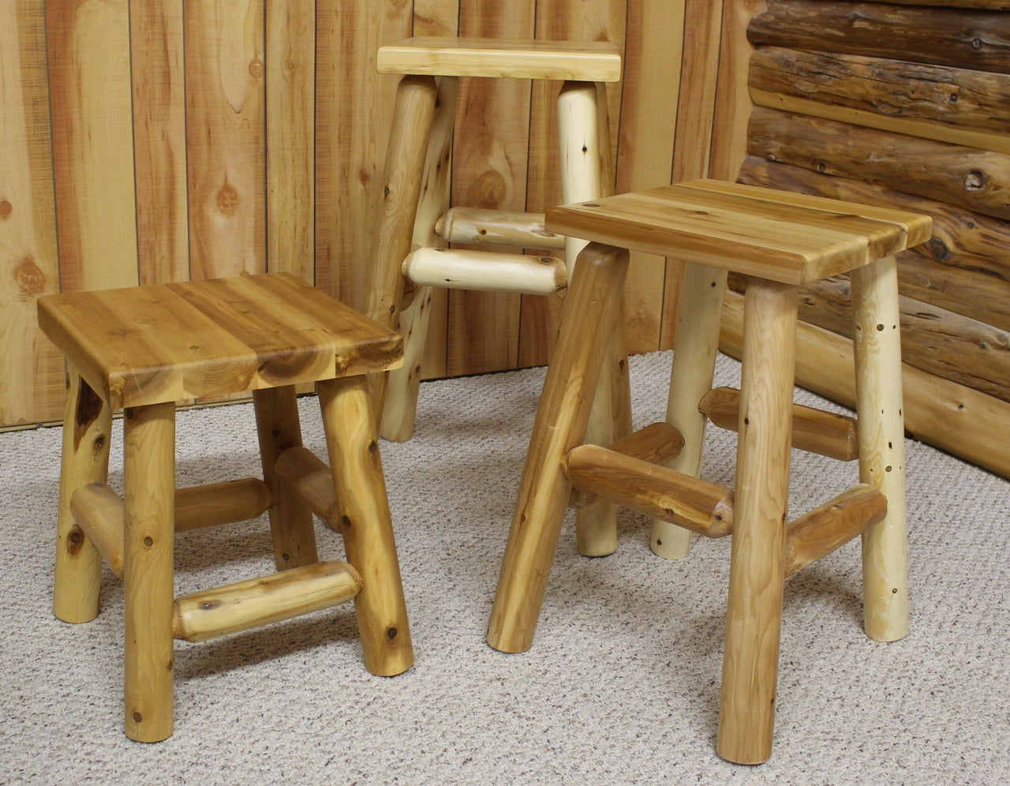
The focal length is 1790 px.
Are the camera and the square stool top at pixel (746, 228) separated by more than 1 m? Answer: yes
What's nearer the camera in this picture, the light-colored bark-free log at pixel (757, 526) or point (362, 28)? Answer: the light-colored bark-free log at pixel (757, 526)
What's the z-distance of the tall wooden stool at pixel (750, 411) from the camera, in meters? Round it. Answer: 2.0 m
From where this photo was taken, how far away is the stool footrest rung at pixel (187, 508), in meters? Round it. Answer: 2.3 m
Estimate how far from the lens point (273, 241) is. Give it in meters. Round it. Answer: 3.0 m
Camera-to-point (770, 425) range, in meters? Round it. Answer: 2.0 m
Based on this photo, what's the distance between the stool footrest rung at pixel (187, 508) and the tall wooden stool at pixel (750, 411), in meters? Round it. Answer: 0.7 m
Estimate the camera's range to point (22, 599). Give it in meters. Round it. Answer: 2.3 m
